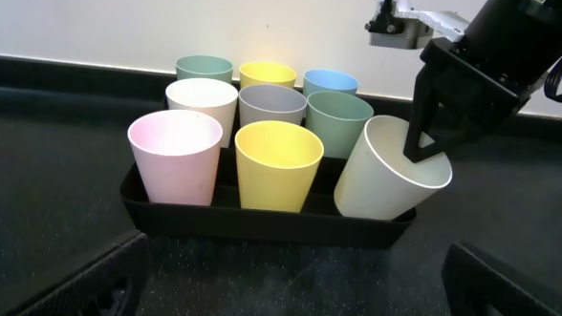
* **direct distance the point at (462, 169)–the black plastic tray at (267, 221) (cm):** 34.0
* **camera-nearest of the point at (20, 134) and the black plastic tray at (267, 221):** black plastic tray at (267, 221)
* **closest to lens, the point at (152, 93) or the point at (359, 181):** point at (359, 181)
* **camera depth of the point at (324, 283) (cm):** 26.0
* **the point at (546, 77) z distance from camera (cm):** 18.8
